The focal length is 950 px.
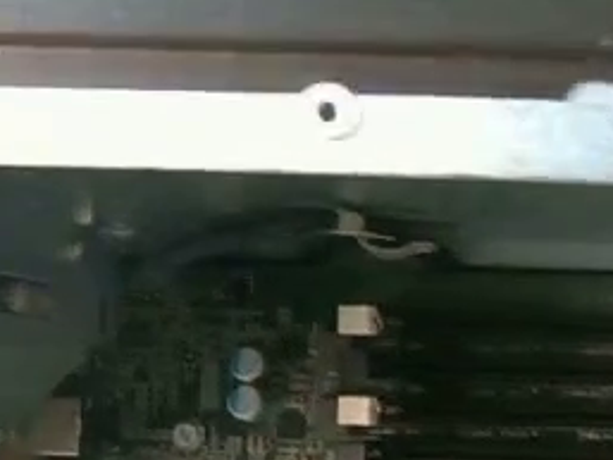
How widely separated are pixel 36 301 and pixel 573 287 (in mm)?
123

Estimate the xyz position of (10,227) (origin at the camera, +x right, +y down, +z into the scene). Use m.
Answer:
(-0.043, 0.000, 0.148)

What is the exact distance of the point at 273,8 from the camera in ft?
0.270

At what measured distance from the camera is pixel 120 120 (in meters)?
0.084

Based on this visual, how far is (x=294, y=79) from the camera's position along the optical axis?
8.2 centimetres

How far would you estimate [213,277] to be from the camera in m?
0.233

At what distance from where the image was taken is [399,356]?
0.222 m

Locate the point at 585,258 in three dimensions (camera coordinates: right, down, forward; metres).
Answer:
(0.066, 0.007, 0.218)

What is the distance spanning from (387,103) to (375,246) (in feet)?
0.418

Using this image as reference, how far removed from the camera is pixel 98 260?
7.29 inches

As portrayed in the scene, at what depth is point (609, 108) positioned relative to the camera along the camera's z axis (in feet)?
0.257

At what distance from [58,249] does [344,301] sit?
8.1 centimetres

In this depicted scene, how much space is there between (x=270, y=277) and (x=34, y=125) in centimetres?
14.9

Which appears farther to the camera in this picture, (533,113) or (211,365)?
(211,365)

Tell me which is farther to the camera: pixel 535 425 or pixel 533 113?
pixel 535 425

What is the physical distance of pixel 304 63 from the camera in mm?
82

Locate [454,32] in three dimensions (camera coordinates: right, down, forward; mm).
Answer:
(12, -16, 80)

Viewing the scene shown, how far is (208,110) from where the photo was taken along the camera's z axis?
83 millimetres
